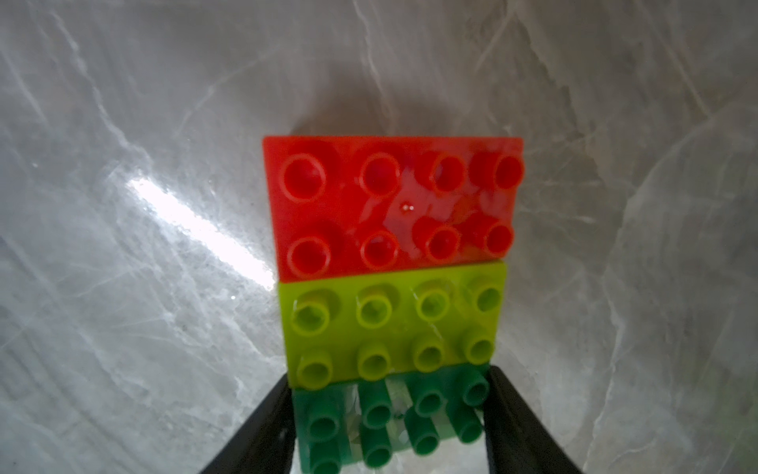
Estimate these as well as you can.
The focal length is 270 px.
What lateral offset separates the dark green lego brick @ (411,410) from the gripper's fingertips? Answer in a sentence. Centering the tool tip on the dark green lego brick @ (411,410) calls for a sideways translation of 1.0 cm to the right.
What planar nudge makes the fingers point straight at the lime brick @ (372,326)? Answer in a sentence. For the TCP to aim directly at the lime brick @ (372,326), the required in-plane correction is 0.2 cm to the left and 3.7 cm up.
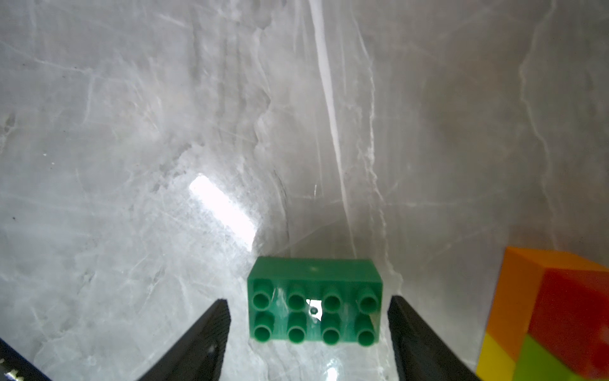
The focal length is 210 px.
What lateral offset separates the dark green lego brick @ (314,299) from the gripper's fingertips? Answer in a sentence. Centering the tool tip on the dark green lego brick @ (314,299) calls for a sideways translation of 0.5 cm to the right.
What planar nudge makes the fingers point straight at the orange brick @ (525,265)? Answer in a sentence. For the TCP to aim directly at the orange brick @ (525,265), the required in-plane correction is 10.6 cm to the right and 1.2 cm up.
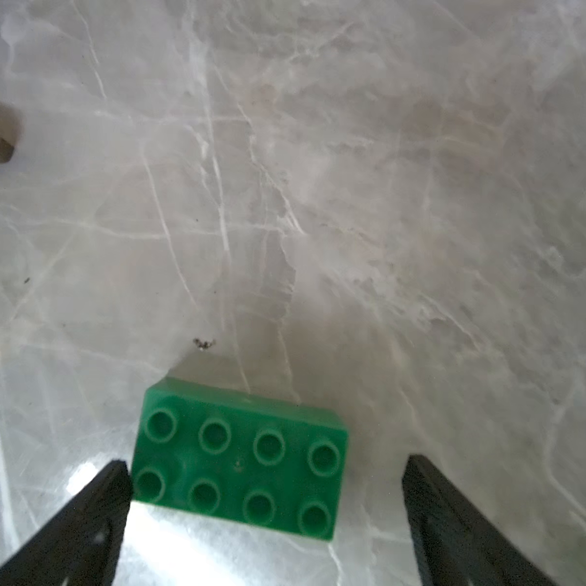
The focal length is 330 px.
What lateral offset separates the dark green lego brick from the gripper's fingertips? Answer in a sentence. Centering the tool tip on the dark green lego brick calls for a sideways translation of 0.7 cm to the left.
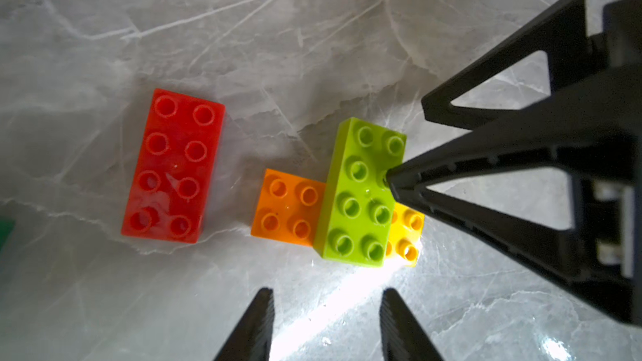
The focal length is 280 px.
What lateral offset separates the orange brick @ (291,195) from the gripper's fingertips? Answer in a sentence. Centering the tool tip on the orange brick @ (291,195) calls for a sideways translation of 1.8 cm to the left.
